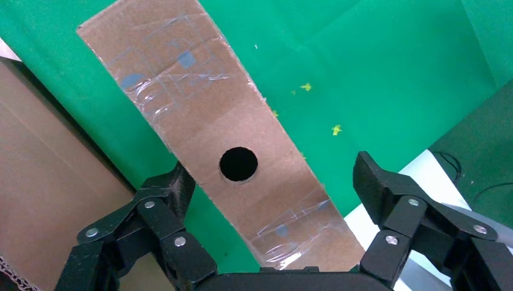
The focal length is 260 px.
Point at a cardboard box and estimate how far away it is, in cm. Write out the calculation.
Pixel: (155, 39)
Endpoints: (187, 169), (267, 106)
Size in the image = sqrt((267 - 187)**2 + (169 - 106)**2) = 102 px
Physical size ~ 5.0 cm
Depth = focal length * physical size / size in the image = 260 * 5.0 / 102 = 12.7 cm
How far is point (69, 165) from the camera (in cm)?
26.9
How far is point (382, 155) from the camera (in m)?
0.439
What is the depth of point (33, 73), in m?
0.303
